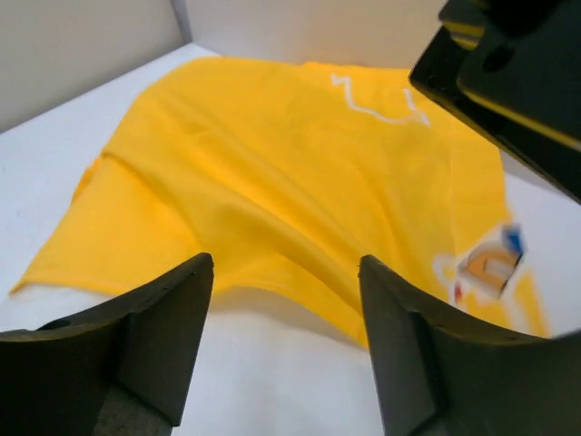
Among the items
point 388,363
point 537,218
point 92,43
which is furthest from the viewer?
point 92,43

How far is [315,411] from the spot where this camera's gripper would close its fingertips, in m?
0.212

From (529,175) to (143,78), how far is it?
645mm

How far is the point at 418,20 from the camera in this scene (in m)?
0.444

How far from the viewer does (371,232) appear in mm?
340

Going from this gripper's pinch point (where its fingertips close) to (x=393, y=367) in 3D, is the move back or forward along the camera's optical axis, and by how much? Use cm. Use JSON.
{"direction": "back", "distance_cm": 5.4}

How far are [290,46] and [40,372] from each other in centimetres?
62.4

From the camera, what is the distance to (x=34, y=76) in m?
0.543

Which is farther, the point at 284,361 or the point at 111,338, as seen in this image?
the point at 284,361

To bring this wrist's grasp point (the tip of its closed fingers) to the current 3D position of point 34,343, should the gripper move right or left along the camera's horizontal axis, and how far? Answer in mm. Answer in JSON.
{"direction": "left", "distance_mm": 32}

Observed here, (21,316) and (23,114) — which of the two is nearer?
(21,316)

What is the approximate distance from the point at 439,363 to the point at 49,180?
549 millimetres

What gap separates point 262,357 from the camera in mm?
329

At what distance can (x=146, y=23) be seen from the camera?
25.66 inches

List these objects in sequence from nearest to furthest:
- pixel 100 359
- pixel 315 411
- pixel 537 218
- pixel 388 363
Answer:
pixel 100 359 < pixel 388 363 < pixel 315 411 < pixel 537 218

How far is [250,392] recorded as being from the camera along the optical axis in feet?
1.014

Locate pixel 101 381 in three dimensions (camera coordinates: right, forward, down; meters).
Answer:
(-0.037, 0.066, 0.031)

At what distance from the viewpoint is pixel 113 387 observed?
7.0 centimetres

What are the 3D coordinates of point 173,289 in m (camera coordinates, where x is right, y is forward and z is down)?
(-0.036, 0.102, 0.021)

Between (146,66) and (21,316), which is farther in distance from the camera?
(146,66)

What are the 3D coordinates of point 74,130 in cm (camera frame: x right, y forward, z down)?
(-34.3, 54.0, -13.0)

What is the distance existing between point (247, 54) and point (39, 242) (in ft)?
1.493

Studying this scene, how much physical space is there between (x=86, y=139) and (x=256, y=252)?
1.250 feet

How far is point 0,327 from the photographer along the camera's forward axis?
13.48 inches

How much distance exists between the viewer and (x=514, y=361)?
0.144ft

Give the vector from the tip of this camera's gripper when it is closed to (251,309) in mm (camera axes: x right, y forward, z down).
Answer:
(-42, 210, 76)

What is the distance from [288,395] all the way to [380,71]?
1.442 feet
